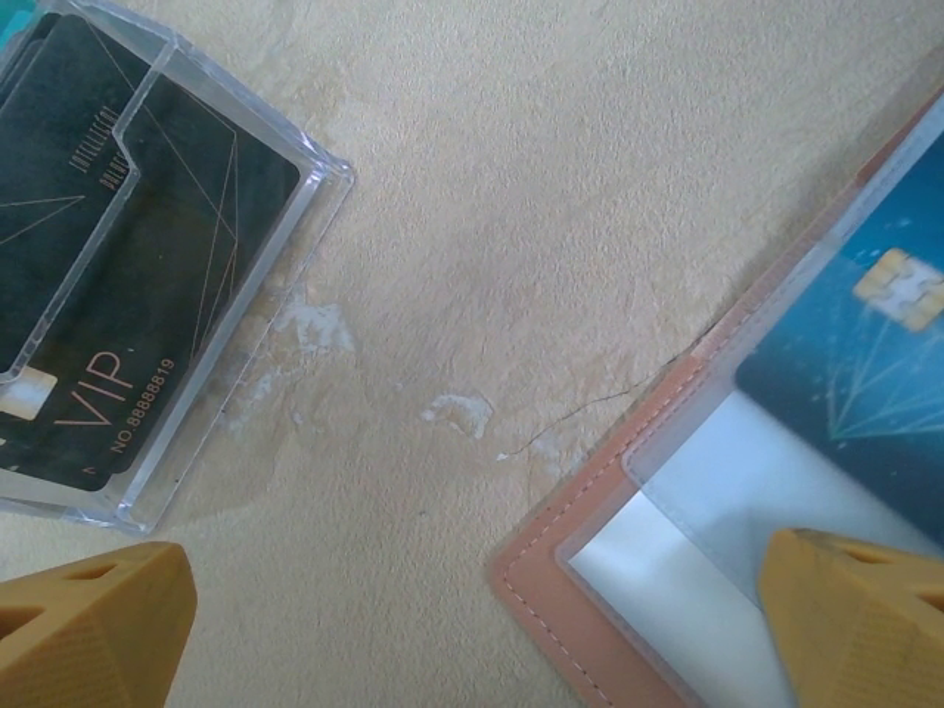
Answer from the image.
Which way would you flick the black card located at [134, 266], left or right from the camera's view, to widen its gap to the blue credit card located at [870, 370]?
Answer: left
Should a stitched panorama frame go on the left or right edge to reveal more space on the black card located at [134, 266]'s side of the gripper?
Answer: left
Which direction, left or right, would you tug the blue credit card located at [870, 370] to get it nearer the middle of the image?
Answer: left
